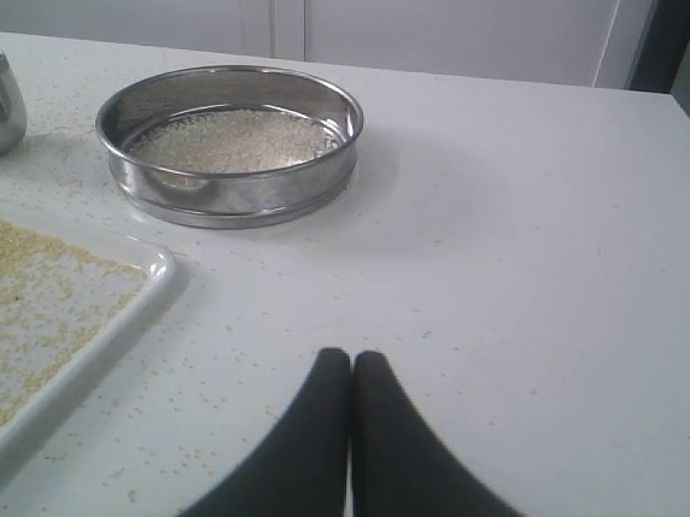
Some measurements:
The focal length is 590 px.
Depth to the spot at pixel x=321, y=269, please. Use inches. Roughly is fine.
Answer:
Approximately 16 inches.
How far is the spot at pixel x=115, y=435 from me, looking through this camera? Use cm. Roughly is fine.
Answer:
Around 29 centimetres.
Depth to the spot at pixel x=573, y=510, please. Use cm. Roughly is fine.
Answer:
Around 27 centimetres.
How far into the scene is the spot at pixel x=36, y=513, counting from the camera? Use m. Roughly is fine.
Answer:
Its depth is about 0.26 metres.
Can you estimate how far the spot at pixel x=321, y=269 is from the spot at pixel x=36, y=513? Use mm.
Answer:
It comes to 203 millimetres.
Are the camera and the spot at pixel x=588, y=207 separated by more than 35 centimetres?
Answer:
Yes.
